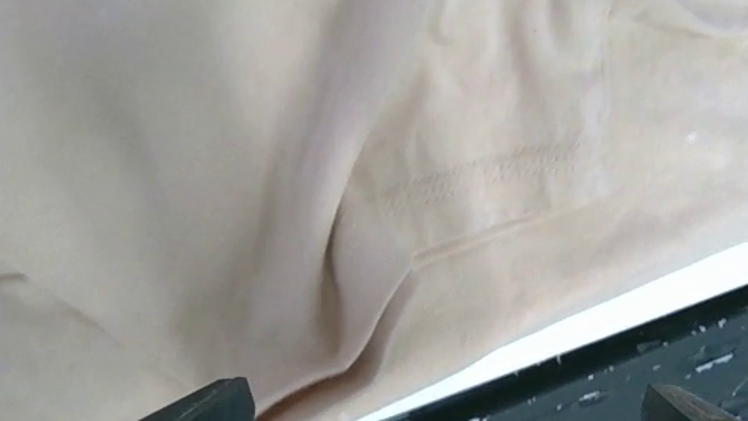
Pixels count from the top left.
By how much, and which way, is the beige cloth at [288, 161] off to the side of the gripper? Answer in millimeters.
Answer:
44 millimeters left.
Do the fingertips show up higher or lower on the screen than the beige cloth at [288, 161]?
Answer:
Lower.
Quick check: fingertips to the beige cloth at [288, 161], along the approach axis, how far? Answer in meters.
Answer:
0.073 meters.
